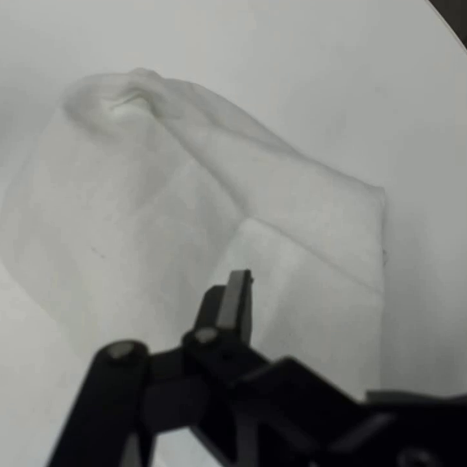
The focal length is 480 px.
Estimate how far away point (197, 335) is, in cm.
11.6
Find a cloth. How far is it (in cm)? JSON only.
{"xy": [163, 195], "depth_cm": 23.9}
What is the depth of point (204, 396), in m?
0.116
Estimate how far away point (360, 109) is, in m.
0.312
